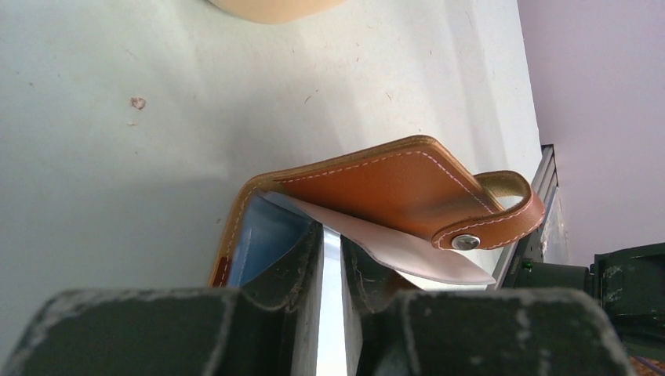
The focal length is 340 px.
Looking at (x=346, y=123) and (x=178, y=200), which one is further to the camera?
(x=346, y=123)

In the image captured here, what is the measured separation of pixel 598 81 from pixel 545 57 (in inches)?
3.27

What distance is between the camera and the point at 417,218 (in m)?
0.122

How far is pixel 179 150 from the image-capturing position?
114 millimetres

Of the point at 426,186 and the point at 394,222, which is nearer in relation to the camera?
the point at 426,186

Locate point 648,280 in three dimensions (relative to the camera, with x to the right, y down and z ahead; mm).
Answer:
(270, 78, 287)

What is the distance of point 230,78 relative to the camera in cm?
12.9

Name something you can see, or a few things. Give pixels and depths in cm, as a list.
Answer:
- card holder (383, 188): 10.7 cm
- snap strap (478, 232): 11.7 cm

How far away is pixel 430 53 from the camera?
0.839ft

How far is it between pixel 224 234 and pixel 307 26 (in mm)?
106

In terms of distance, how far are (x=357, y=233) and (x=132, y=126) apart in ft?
0.263

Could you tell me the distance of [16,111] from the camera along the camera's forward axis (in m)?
0.084

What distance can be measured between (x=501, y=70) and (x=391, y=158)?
0.369 metres

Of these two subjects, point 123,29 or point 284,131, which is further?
point 284,131

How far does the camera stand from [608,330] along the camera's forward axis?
0.032m

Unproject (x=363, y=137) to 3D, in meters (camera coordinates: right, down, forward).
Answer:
(0.016, -0.029, 0.190)

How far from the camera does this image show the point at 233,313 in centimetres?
3.4

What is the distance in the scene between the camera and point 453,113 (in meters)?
0.282
